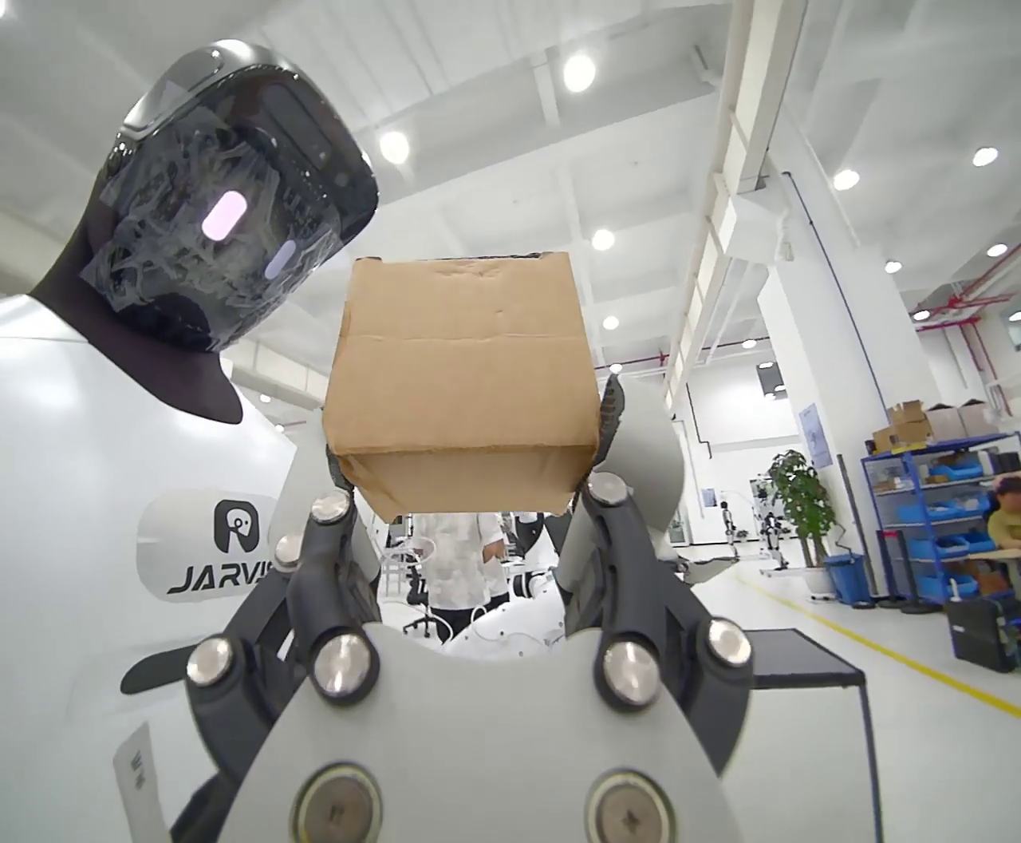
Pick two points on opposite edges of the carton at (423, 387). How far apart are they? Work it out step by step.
Physical size ≈ 7.3 cm
Endpoints: (327, 391), (596, 382)
Apparent size = sqrt((596 - 327)^2 + (391 - 382)^2) = 269 px
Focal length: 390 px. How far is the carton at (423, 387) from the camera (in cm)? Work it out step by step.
Distance = focal length * physical size / apparent size = 390 * 7.3 / 269 = 10.6 cm
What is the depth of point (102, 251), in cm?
24.2
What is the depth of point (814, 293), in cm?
428.1
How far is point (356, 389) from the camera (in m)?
0.104
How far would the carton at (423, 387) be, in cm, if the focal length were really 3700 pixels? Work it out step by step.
Distance = focal length * physical size / apparent size = 3700 * 7.3 / 269 = 100.4 cm
